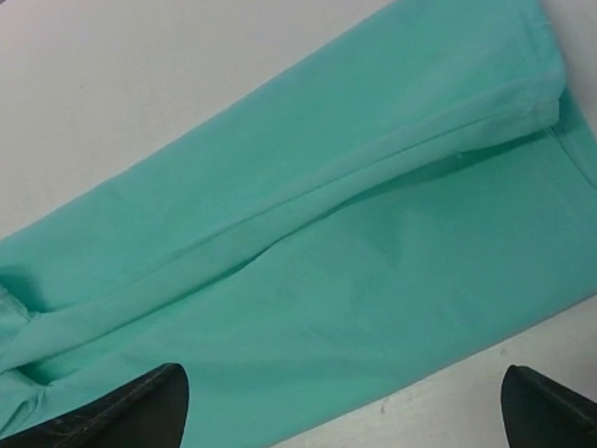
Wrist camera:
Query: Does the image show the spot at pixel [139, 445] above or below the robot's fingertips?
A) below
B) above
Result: A
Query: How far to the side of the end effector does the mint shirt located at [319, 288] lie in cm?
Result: Left 1.2 centimetres
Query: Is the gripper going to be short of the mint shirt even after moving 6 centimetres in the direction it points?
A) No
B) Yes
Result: B
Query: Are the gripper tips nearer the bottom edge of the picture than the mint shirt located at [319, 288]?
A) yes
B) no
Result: A
